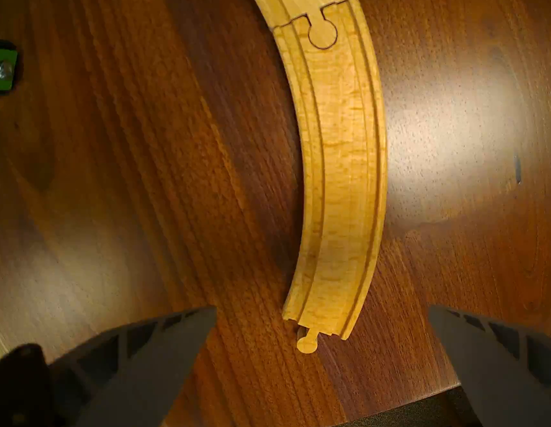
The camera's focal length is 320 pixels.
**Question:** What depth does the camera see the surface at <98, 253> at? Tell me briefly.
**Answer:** 18.3cm.

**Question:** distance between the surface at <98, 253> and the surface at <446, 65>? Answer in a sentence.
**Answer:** The distance is about 21.2cm.

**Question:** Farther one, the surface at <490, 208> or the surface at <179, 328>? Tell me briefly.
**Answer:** The surface at <490, 208>, I'd say.

